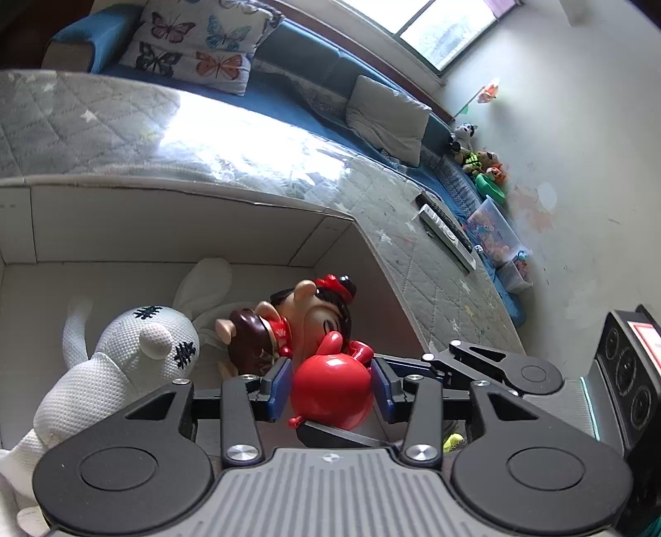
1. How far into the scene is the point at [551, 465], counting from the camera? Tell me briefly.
I'd say 4.6 cm.
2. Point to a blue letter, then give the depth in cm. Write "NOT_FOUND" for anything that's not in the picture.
NOT_FOUND
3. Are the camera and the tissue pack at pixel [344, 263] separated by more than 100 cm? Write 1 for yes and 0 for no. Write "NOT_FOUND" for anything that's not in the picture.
NOT_FOUND
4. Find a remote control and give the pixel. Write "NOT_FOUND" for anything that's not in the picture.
[446, 231]
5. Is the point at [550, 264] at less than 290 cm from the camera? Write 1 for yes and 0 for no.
1
